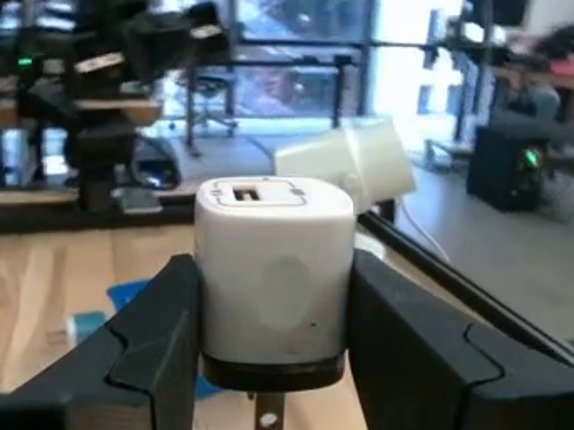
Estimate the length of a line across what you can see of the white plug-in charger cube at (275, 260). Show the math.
Actual span ≈ 4.0 cm
Edges: (275, 178), (275, 390)
Span in the image = 390 - 178 = 212 px
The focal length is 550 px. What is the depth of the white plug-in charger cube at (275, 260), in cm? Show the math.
Distance from the camera = focal length * actual span / span in the image = 550 * 4.0 / 212 = 10.4 cm
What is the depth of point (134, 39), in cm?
54.7
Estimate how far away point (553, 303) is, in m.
2.242
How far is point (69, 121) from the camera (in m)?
0.695
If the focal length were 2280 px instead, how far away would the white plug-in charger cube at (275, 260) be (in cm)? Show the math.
Distance from the camera = focal length * actual span / span in the image = 2280 * 4.0 / 212 = 43.0 cm
